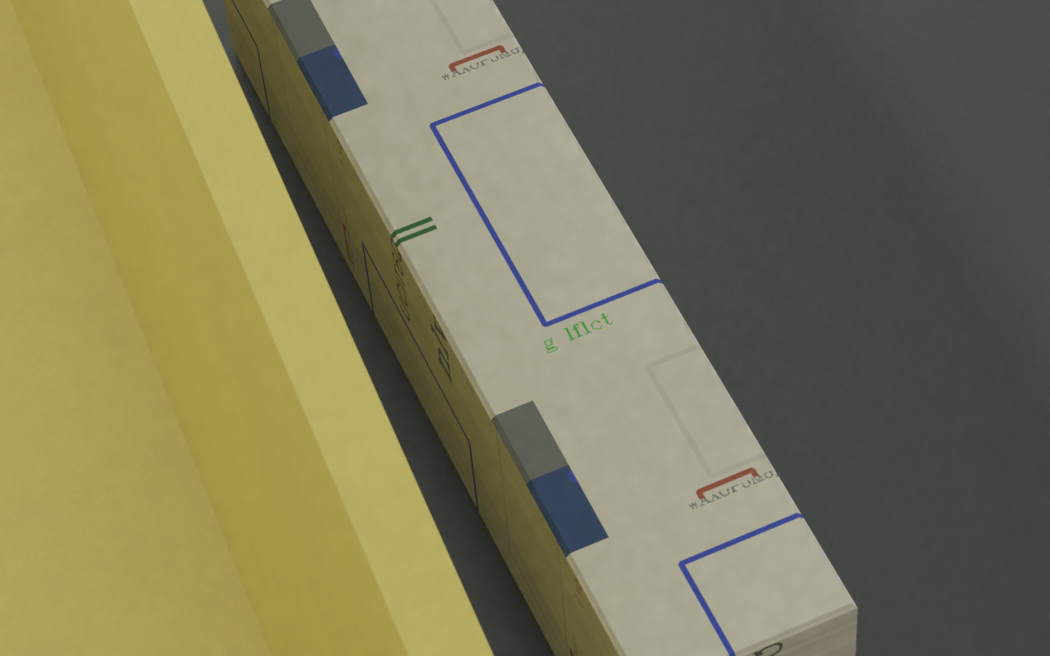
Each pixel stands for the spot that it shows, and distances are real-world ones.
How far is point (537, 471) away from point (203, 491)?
0.075m

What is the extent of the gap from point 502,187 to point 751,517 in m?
0.074

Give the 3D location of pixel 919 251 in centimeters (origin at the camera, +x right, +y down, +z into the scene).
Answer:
(6.8, -1.3, 58.1)

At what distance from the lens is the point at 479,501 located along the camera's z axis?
54.9 centimetres

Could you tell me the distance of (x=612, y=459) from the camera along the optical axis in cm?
50.6

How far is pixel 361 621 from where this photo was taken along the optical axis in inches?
14.85

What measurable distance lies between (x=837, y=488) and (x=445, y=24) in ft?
0.331

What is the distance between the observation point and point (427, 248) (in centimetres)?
53.1

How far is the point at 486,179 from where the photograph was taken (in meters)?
0.539

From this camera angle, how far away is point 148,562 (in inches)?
21.60

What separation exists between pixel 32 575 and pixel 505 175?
10.2cm

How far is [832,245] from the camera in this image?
0.583m

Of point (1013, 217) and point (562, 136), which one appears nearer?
point (562, 136)

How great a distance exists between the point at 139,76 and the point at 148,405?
158mm

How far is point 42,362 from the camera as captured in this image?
1.882 feet

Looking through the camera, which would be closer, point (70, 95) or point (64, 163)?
point (70, 95)

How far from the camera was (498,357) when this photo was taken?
1.700ft

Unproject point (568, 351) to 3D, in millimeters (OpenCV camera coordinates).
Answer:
(7, 4, 518)

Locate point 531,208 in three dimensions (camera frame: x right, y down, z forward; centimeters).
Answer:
(0.1, -1.9, 53.5)
